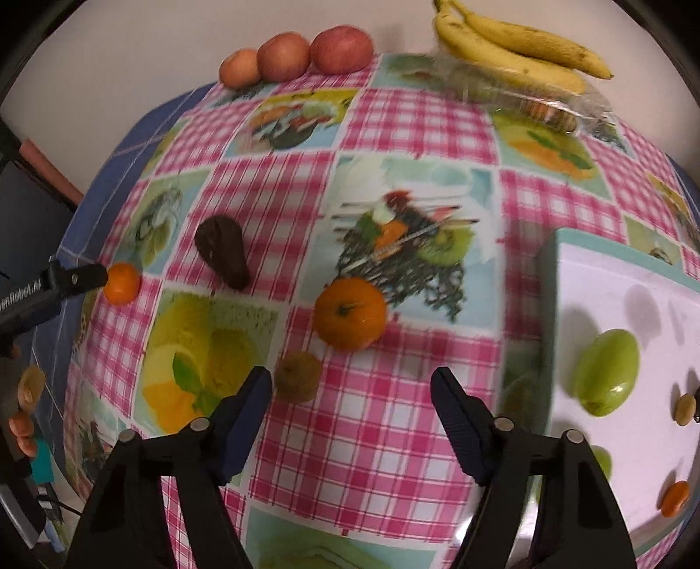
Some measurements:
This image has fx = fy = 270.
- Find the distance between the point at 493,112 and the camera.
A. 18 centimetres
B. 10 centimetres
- A
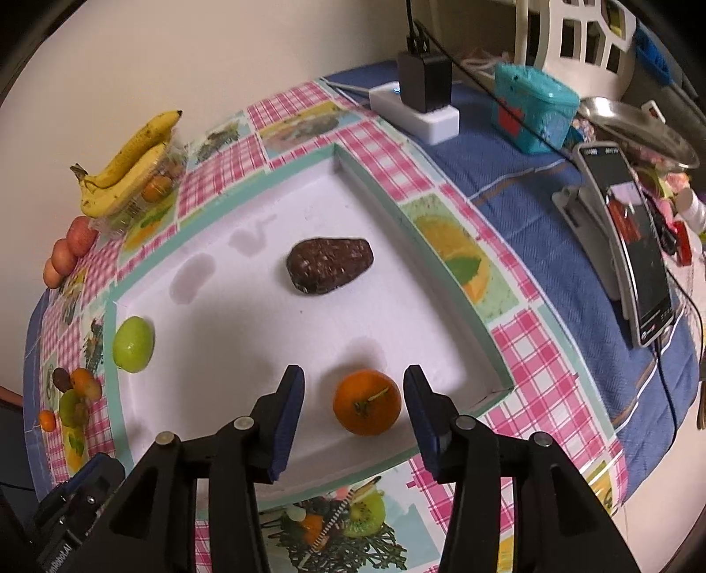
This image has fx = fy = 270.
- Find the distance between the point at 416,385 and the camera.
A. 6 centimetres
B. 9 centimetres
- B
